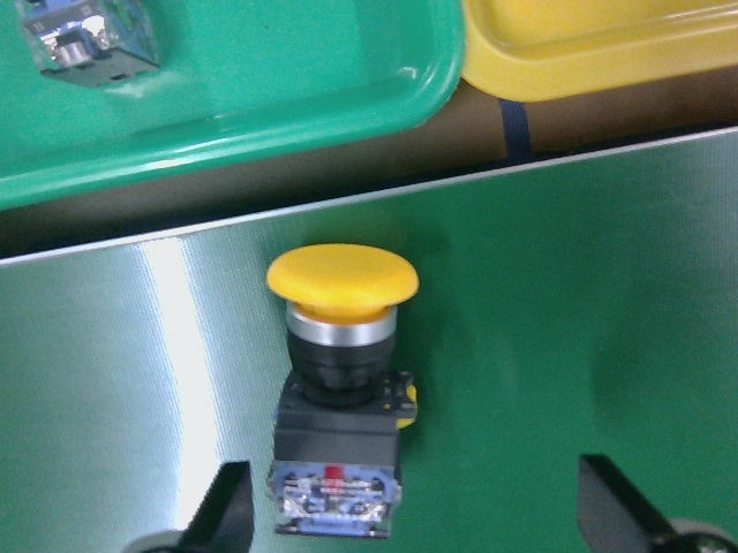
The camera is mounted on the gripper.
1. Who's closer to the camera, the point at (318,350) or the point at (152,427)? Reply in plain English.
The point at (318,350) is the nearer one.
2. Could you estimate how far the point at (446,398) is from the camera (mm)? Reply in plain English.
The point at (446,398) sits about 167mm away.
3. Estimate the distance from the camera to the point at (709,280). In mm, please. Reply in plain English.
About 159mm.
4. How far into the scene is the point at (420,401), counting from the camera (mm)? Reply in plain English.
About 167mm from the camera.
